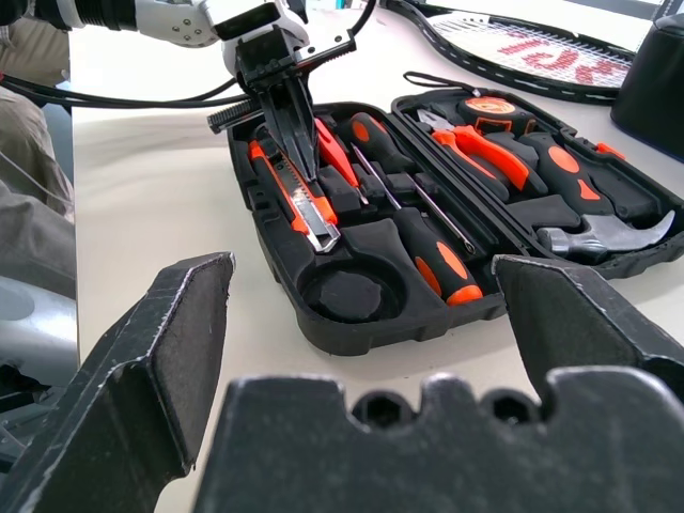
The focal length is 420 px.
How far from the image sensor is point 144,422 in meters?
0.061

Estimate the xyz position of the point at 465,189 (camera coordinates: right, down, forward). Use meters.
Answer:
(0.088, -0.044, 0.288)

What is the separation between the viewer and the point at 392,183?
0.298 meters

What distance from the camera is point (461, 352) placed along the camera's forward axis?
0.226 metres

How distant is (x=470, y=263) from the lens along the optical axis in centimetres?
25.6

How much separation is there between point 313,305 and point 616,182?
258 millimetres

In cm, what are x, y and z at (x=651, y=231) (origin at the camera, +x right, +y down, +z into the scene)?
(20.4, -1.4, 27.2)

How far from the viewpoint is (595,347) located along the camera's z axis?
0.215 ft

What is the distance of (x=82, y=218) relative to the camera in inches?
11.11

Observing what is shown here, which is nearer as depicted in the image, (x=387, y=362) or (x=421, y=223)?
(x=387, y=362)

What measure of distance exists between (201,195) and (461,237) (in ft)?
0.608

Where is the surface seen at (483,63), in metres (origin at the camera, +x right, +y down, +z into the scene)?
(0.186, -0.241, 0.535)

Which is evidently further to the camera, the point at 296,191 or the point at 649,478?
the point at 296,191

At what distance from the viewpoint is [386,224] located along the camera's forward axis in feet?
0.856

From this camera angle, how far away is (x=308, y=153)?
0.287 m

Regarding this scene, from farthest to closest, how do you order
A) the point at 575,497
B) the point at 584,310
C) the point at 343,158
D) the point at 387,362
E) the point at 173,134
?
the point at 173,134 → the point at 343,158 → the point at 387,362 → the point at 584,310 → the point at 575,497

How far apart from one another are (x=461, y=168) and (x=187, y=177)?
0.674 ft

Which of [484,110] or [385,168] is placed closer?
[385,168]

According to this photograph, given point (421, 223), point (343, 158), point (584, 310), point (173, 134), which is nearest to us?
point (584, 310)

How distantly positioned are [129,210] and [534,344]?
281mm

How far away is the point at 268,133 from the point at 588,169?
0.248 meters

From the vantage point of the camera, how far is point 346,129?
1.172 feet

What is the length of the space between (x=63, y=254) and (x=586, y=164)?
754 mm
